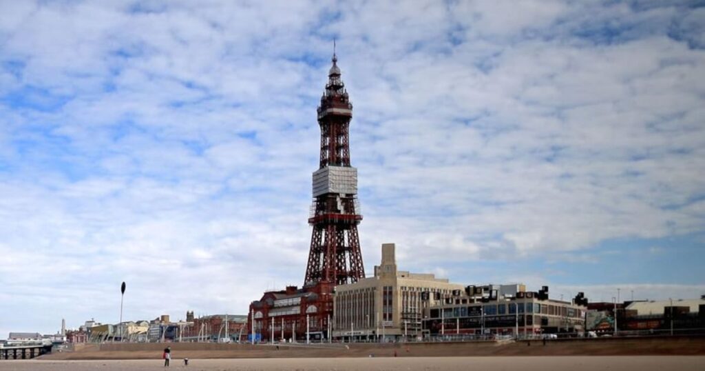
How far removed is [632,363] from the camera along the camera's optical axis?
5266 centimetres

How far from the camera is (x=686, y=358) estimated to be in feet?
202

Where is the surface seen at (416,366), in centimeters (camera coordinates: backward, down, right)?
(-5494, 1113, 392)

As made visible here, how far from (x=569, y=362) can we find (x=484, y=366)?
7.09 metres

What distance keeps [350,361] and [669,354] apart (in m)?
26.3

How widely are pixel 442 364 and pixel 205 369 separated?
612 inches

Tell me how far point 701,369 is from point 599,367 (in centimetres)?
592

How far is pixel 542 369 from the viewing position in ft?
155

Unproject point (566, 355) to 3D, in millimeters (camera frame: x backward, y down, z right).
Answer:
(-78312, 14903, 18772)

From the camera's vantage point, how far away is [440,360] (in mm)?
71562

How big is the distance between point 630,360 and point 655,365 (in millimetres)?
10022

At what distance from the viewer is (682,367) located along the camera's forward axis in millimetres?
45594

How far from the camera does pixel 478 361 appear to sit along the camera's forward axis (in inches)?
2640

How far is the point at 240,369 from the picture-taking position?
184ft

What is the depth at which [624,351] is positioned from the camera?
255 ft

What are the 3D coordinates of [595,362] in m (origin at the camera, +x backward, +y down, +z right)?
(-56.72, 11.23, 15.44)

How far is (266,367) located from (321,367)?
21.2 ft

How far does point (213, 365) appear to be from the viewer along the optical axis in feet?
218
